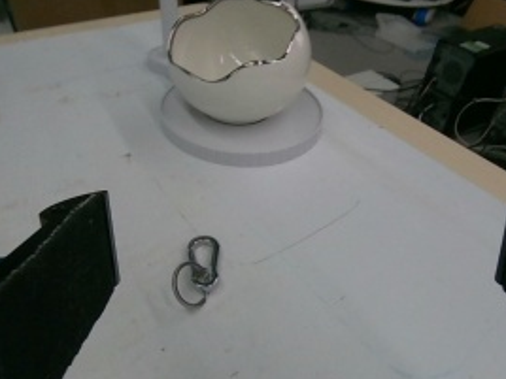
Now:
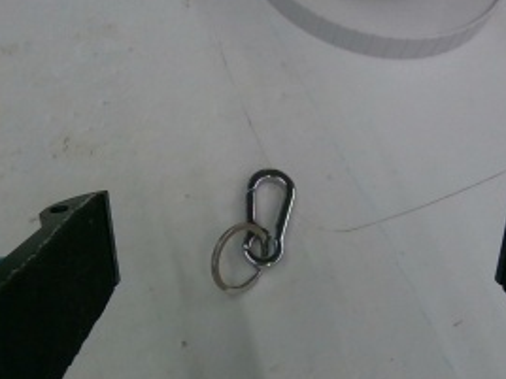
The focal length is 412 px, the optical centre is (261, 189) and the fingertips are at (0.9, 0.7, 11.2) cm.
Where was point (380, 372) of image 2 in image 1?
[300, 337]
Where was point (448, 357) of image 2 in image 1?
[342, 318]
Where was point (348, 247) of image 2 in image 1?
[261, 270]
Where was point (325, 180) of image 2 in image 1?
[238, 237]
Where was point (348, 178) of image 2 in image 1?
[253, 233]
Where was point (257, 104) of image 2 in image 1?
[185, 205]
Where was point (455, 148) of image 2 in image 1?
[317, 204]
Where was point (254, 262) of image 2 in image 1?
[201, 286]
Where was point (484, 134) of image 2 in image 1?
[333, 194]
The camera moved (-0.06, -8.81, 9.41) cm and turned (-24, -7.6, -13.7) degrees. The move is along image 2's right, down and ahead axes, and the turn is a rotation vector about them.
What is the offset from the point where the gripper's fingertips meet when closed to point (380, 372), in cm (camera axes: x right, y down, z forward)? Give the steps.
In image 1: (300, 337)
Lens distortion: small
Without the rotation = (300, 337) rotated by (24, 7.6, 13.7) degrees = (338, 172)
Shift in y = 172 − 372 = -200 px
Pixels from centre = 172 − 189 = -17 px
Depth = (focal length × move down − pixels from centre × move ahead) / shift = (412 × (-8.81) − (-17) × 9.41) / (-200) = (-3629.72 − (-159.97)) / (-200) = -3469.75 / (-200) = 17.3 cm
Right of the camera = (x − centre x) × depth / focal length = (380 − 261) × 17.3 / 412 = 5.0 cm
Down from the camera = (y − centre y) × depth / focal length = (372 − 189) × 17.3 / 412 = 7.7 cm
From the fingertips = (right, down, depth) − fingertips = (5.0, 7.7, 17.3) − (0.9, 0.7, 11.2) = (4.1, 7.0, 6.1) cm
Between the fingers? no
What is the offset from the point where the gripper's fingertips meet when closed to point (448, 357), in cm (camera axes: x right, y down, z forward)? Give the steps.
In image 1: (342, 318)
Lens distortion: small
Without the rotation = (342, 318) rotated by (24, 7.6, 13.7) degrees = (383, 165)
Shift in y = 165 − 357 = -192 px
Pixels from centre = 165 − 189 = -24 px
Depth = (focal length × move down − pixels from centre × move ahead) / shift = (412 × (-8.81) − (-24) × 9.41) / (-192) = (-3629.72 − (-225.84)) / (-192) = -3403.88 / (-192) = 17.7 cm
Right of the camera = (x − centre x) × depth / focal length = (448 − 261) × 17.7 / 412 = 8.0 cm
Down from the camera = (y − centre y) × depth / focal length = (357 − 189) × 17.7 / 412 = 7.2 cm
From the fingertips = (right, down, depth) − fingertips = (8.0, 7.2, 17.7) − (0.9, 0.7, 11.2) = (7.1, 6.5, 6.5) cm
Between the fingers? no
